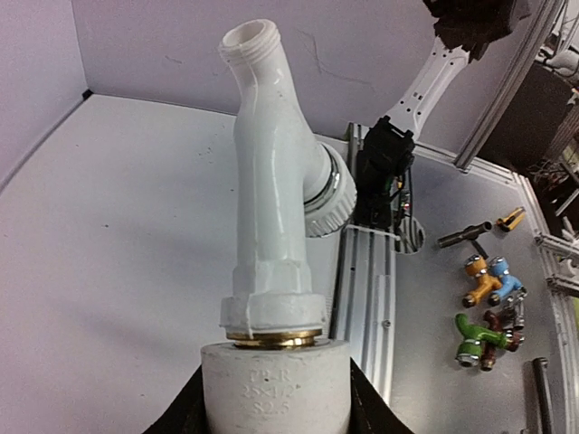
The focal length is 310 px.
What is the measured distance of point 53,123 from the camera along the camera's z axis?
0.636 meters

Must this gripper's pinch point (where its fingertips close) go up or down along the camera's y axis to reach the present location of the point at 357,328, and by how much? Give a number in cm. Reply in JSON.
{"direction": "down", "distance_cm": 11.7}

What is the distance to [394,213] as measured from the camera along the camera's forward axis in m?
0.560

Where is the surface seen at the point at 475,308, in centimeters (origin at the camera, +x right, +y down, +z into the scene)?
(33.8, 17.0, 44.8)

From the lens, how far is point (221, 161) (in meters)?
0.601

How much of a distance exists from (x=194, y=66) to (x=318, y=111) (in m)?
0.314

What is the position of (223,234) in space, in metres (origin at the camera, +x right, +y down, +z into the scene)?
(-0.096, 0.038, 0.496)

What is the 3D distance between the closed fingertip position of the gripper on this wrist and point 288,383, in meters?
0.038

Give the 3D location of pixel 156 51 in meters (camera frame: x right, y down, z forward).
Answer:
(-0.300, -0.384, 0.634)

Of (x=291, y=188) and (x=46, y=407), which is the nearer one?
(x=291, y=188)

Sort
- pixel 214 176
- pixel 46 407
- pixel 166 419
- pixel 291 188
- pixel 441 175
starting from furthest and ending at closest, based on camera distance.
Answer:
1. pixel 441 175
2. pixel 214 176
3. pixel 46 407
4. pixel 291 188
5. pixel 166 419

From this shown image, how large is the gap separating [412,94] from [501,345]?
434mm

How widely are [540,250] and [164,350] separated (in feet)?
2.678

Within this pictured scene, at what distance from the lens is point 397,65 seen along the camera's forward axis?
562 mm

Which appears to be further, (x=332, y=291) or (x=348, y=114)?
(x=348, y=114)

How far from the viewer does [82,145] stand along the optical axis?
1.915 ft

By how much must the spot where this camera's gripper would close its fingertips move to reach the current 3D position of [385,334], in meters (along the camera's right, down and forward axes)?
(0.152, 0.129, 0.317)

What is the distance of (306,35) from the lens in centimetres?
55.8

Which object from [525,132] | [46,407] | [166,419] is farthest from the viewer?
[525,132]

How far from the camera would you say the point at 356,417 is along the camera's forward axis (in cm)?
6.7

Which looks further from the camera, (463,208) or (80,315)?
(463,208)

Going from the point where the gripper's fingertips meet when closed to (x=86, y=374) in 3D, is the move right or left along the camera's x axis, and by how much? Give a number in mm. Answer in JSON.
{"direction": "left", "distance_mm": 267}

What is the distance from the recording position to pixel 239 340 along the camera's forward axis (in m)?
0.067

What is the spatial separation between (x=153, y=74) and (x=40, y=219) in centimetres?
44.5

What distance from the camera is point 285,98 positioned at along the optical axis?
91 millimetres

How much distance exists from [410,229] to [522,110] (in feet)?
3.477

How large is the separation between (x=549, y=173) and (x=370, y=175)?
2.323 m
